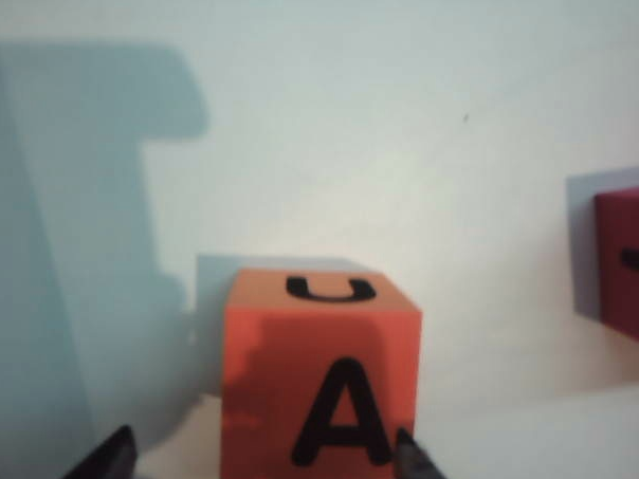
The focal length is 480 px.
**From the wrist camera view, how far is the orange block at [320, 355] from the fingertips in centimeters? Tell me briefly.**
Around 3.4 centimeters to the orange block at [320, 355].

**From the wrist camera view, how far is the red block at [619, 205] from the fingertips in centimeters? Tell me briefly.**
Around 14.5 centimeters to the red block at [619, 205].

